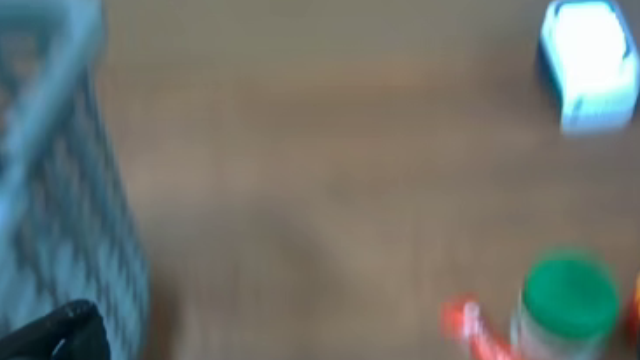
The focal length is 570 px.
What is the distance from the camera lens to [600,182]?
21.73 inches

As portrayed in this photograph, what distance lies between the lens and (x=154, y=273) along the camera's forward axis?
0.55 m

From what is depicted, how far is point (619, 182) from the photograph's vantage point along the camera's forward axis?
549 mm

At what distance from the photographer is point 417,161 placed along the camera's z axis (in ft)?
1.97

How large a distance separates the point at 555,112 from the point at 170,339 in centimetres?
46.1

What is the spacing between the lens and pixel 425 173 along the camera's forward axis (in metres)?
0.59

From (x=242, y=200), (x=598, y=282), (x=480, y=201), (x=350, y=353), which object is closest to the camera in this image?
(x=598, y=282)

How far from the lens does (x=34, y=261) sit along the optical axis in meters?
0.29

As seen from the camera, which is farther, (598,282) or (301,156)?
(301,156)

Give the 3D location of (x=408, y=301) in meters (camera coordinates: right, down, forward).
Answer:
(0.078, 0.105, 0.497)

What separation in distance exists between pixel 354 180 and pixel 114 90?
1.112 feet

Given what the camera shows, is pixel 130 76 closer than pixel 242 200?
No

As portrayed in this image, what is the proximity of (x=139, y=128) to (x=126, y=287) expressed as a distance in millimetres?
281

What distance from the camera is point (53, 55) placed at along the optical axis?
30.7cm

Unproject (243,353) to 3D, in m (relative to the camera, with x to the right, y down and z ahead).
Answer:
(-0.060, 0.140, 0.485)

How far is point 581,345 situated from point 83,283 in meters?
0.33

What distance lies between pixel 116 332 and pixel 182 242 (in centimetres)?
15.6

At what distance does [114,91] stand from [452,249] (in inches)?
18.07

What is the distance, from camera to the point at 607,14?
59.5 centimetres

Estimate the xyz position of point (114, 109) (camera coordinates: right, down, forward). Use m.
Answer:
(-0.244, -0.086, 0.705)

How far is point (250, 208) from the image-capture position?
22.93 inches

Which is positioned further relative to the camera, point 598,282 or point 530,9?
point 530,9

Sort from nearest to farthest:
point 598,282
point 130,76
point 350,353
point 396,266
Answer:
1. point 598,282
2. point 350,353
3. point 396,266
4. point 130,76
